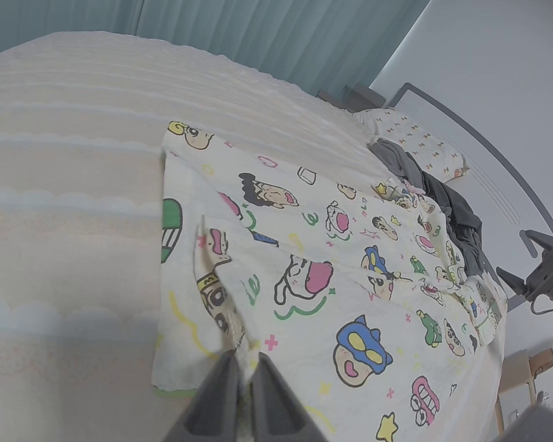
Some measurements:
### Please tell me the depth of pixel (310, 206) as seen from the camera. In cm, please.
22.6 centimeters.

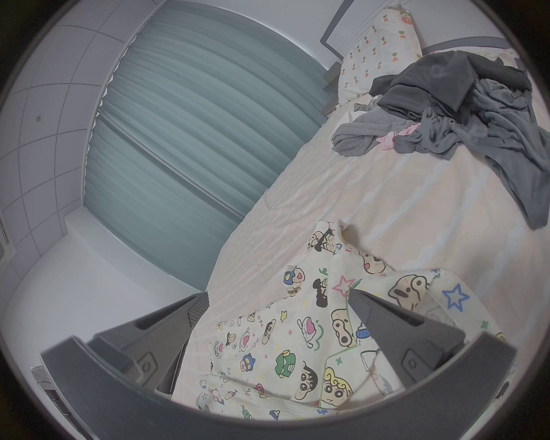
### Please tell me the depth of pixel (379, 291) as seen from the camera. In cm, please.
12.0 centimeters.

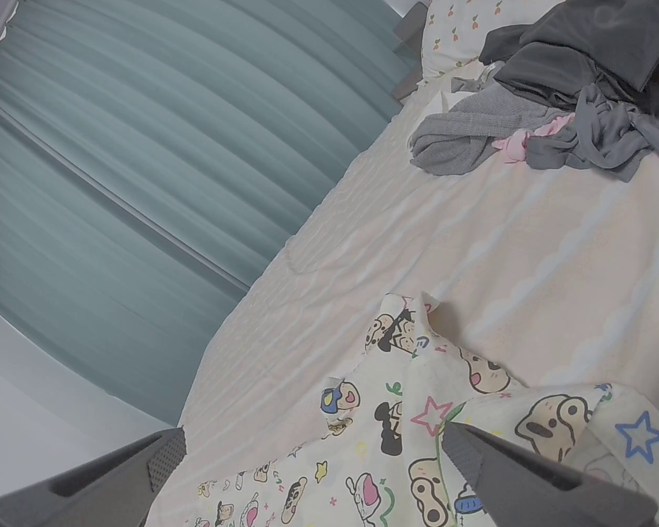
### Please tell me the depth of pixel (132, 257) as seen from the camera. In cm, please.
137.8 centimeters.

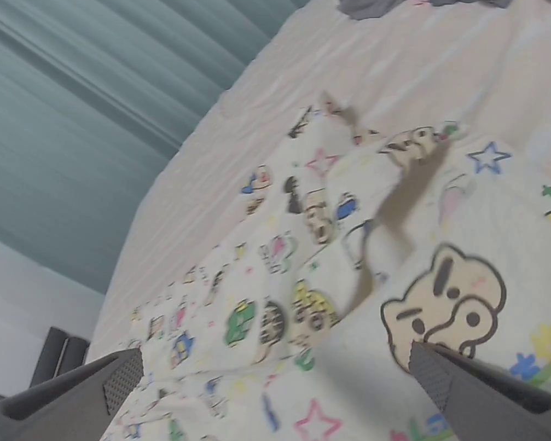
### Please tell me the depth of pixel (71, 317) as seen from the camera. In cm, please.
194.2 centimeters.

